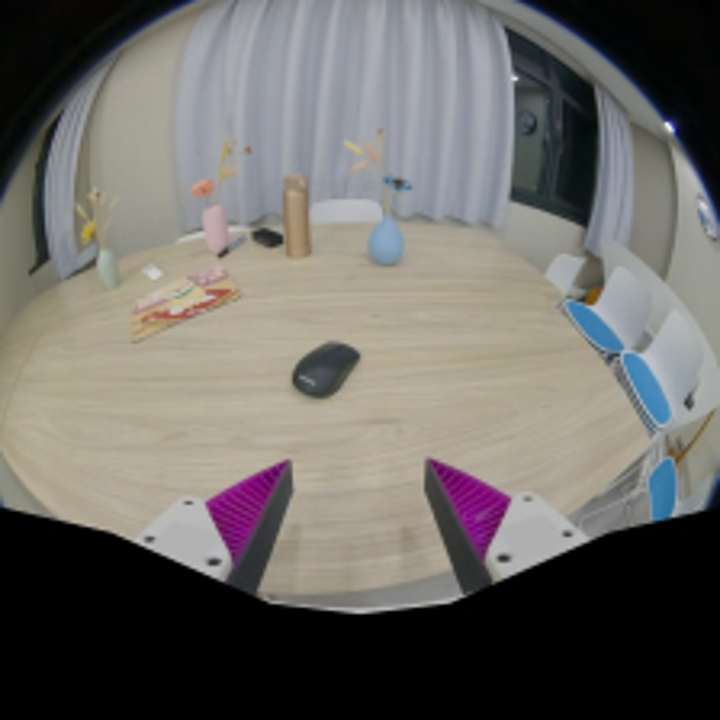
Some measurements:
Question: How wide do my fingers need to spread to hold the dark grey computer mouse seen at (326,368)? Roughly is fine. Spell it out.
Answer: sixty millimetres

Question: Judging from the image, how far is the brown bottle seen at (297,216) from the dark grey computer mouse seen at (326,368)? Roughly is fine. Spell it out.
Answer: four hundred thirty-nine millimetres

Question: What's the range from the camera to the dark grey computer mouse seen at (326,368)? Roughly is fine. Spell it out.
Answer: three hundred fifty-five millimetres

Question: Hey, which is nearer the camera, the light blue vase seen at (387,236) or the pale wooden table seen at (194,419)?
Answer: the pale wooden table

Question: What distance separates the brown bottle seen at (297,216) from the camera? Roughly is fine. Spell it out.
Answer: five hundred ninety-nine millimetres

